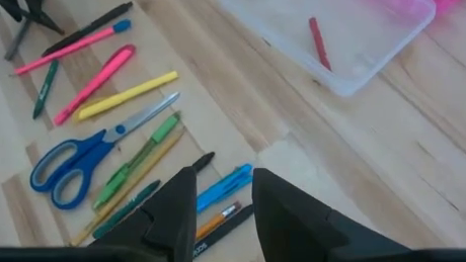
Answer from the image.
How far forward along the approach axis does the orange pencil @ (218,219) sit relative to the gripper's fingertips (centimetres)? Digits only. 17.4
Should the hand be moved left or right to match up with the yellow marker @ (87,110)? left
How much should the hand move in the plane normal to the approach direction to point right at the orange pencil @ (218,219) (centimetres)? right: 1.4, then down: 14.5
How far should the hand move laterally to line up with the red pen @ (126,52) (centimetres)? left: 9.6
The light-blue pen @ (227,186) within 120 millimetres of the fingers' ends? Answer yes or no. no
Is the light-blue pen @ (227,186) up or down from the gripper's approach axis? down
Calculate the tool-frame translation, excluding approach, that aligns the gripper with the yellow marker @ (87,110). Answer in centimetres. left: 13.8, then down: 6.8
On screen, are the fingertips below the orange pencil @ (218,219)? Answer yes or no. no
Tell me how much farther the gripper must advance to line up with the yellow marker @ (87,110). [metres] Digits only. 0.280
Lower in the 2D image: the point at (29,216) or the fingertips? the point at (29,216)
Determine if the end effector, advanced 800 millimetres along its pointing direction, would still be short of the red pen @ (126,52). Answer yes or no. no
